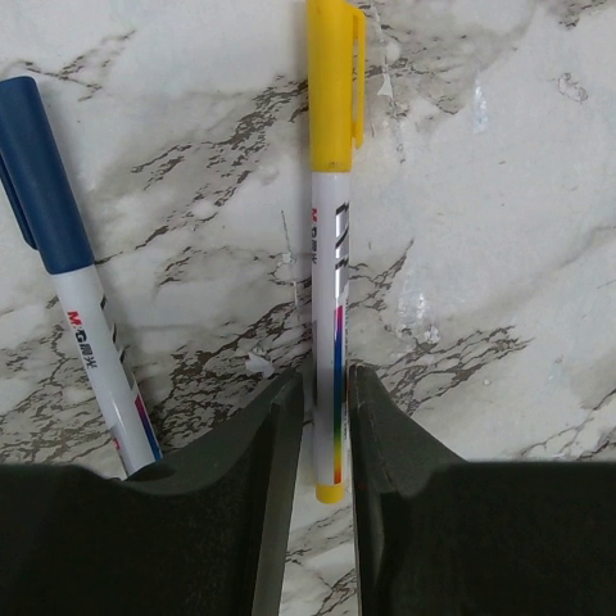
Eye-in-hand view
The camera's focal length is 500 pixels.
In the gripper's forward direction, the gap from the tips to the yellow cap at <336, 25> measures 2 inches.
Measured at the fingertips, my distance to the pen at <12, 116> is 4 inches.
